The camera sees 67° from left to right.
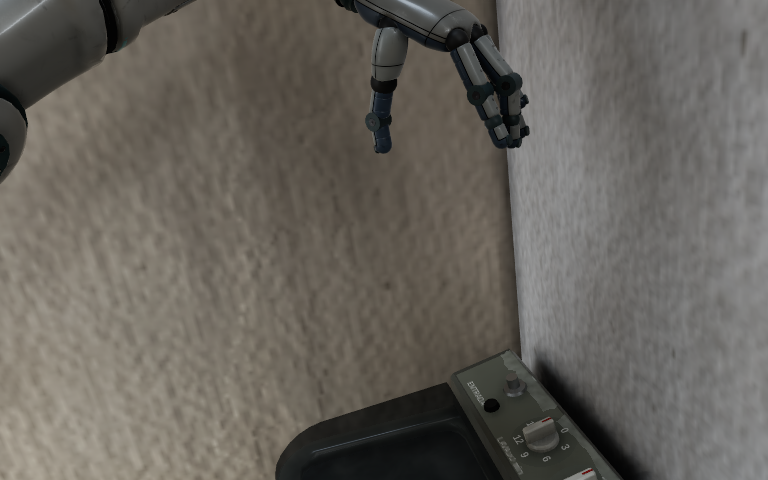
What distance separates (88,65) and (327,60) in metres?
0.445

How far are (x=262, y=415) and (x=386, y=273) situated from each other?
300 mm

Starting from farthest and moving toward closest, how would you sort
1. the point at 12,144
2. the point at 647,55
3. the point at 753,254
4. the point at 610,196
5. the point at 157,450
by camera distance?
the point at 157,450, the point at 610,196, the point at 647,55, the point at 753,254, the point at 12,144

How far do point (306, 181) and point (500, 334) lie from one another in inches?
15.74

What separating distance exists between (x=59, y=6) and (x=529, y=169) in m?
0.588

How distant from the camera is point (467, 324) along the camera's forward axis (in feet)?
3.049

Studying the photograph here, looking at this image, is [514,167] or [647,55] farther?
[514,167]

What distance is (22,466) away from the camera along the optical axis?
87.5 centimetres

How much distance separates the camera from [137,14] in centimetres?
35.3

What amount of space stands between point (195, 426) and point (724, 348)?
2.437 ft

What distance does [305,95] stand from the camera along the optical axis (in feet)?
2.549

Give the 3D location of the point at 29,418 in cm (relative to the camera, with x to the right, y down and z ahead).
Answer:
(-51.7, 26.0, 85.3)

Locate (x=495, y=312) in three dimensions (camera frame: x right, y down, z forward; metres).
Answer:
(0.177, 0.115, 0.931)

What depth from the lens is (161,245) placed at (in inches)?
31.77

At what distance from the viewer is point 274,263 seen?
84.3 centimetres

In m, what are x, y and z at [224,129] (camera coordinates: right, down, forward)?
(-0.211, -0.146, 0.773)

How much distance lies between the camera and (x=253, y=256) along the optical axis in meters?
0.834

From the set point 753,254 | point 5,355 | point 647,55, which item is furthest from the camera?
point 5,355

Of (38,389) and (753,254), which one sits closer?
(753,254)

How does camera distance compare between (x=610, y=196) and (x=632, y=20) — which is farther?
(x=610, y=196)

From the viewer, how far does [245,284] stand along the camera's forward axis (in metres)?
0.845

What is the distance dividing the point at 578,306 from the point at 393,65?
396 mm

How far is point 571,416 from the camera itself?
2.612 feet
